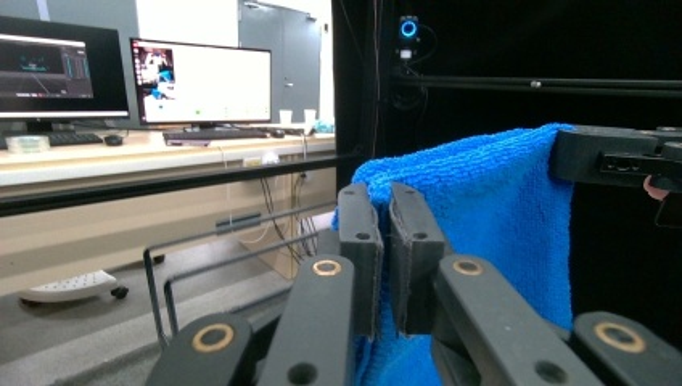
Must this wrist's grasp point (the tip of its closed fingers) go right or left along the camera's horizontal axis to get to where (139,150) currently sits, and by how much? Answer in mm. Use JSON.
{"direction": "left", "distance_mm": 743}

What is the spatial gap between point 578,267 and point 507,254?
1.14 meters

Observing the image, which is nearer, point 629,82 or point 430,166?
point 430,166

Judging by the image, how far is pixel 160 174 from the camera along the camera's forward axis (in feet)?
4.08

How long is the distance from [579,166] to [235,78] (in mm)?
1748

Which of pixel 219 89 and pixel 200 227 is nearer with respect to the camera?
pixel 200 227

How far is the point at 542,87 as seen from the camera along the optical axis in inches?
40.22

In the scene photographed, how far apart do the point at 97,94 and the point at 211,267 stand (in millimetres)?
932

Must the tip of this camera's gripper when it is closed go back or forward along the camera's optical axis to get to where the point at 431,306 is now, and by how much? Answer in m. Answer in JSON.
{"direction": "back", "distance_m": 0.035}

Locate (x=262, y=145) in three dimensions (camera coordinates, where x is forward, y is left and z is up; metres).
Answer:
(1.493, 0.336, 0.204)

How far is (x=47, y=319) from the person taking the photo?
57.03 inches

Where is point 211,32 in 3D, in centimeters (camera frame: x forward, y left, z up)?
(408.5, 152.9, 188.7)

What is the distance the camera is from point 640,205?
0.92 metres

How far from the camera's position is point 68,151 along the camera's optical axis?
1172 millimetres

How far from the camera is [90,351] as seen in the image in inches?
50.92

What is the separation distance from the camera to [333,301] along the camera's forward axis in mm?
59

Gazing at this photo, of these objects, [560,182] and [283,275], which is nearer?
[560,182]

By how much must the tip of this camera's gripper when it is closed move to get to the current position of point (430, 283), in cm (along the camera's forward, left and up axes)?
(-3.7, -1.0, -1.3)

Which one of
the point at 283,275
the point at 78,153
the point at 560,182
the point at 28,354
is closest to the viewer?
the point at 560,182

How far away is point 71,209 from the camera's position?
114.4 cm

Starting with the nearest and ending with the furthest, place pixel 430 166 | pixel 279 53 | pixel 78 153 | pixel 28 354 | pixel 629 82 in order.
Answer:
pixel 430 166
pixel 629 82
pixel 78 153
pixel 28 354
pixel 279 53

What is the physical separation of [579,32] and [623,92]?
218 mm

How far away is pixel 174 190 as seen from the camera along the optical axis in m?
1.01

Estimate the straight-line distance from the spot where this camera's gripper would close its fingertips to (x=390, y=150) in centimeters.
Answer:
145.2

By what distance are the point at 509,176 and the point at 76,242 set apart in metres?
1.42

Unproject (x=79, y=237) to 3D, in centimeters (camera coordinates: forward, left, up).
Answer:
(118.0, 89.2, -15.0)

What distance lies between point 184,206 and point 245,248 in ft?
2.52
